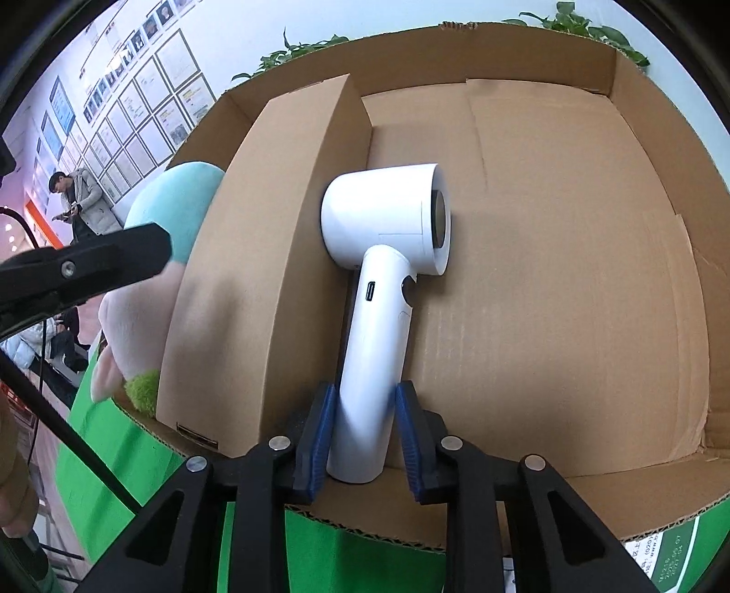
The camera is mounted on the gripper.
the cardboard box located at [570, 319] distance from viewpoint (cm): 12.0
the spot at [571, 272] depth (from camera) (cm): 12.6
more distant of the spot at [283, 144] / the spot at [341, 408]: spot at [283, 144]
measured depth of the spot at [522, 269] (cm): 13.6
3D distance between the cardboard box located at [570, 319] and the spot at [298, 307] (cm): 13.6
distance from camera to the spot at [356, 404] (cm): 11.0
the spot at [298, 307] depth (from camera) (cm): 11.7
